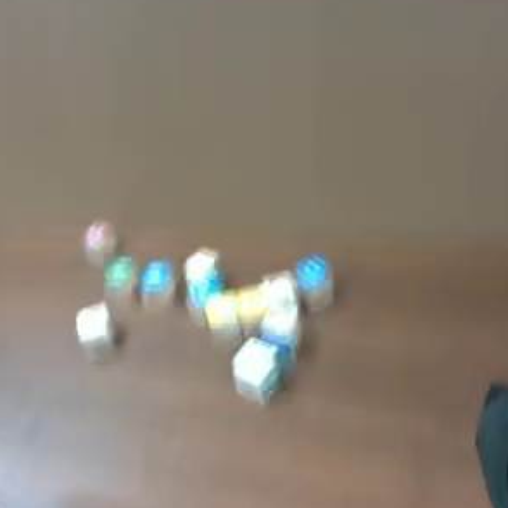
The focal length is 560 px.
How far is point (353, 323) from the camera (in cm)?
55.7
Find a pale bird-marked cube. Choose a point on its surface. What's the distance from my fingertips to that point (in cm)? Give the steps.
Where the fingertips would meet: at (207, 408), depth ≈ 9.5 cm
Pale bird-marked cube: at (254, 360), depth ≈ 50.0 cm
Forward = object depth − fingertip depth = 50.0 − 9.5 = 40.5 cm
Right of the fingertips ≈ 4.1 cm
Down from the fingertips ≈ 10.6 cm
Straight-line distance = √(forward² + right² + down²) = √(40.5² + 4.1² + 10.6²) = 42.1 cm
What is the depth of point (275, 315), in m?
0.546
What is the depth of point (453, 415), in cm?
44.7
